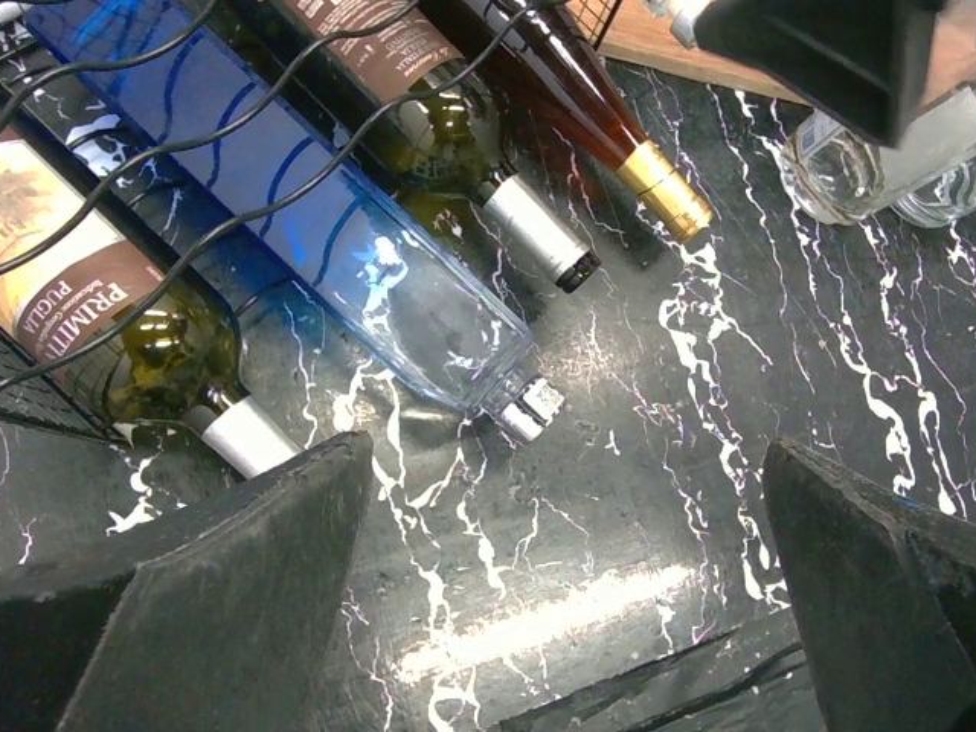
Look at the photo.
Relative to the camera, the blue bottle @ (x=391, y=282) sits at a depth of 31.0 centimetres.
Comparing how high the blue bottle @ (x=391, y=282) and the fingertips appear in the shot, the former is higher.
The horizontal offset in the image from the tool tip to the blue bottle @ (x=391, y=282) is 8.4 centimetres to the left.
